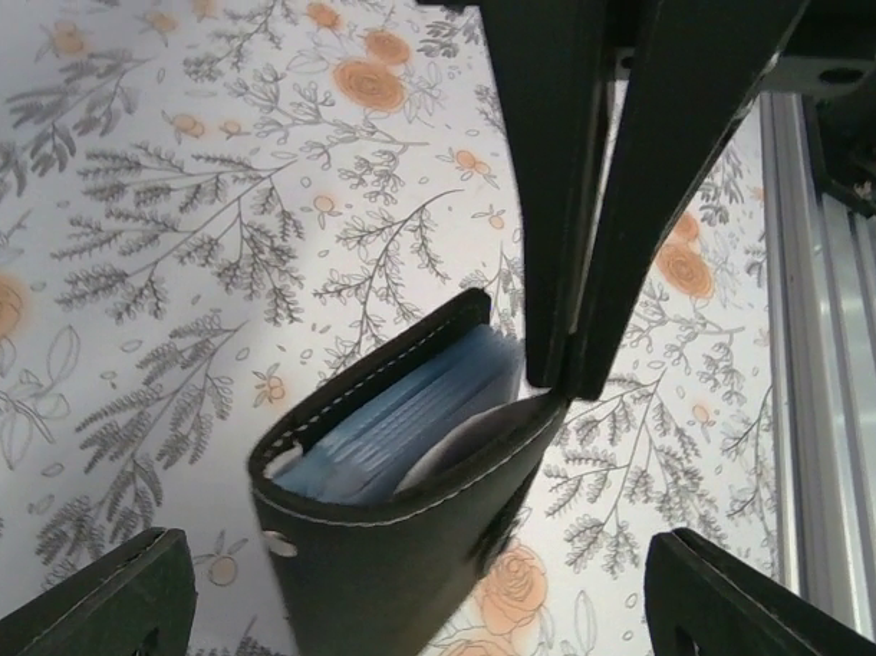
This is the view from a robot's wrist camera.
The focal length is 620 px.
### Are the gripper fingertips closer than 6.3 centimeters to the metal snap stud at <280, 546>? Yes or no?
Yes.

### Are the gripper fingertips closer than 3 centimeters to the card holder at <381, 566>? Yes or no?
Yes.

